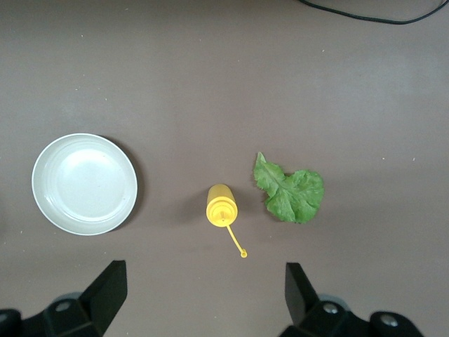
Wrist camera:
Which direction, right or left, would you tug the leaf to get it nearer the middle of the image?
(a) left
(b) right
a
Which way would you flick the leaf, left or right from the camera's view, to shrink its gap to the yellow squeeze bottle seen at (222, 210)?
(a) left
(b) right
a
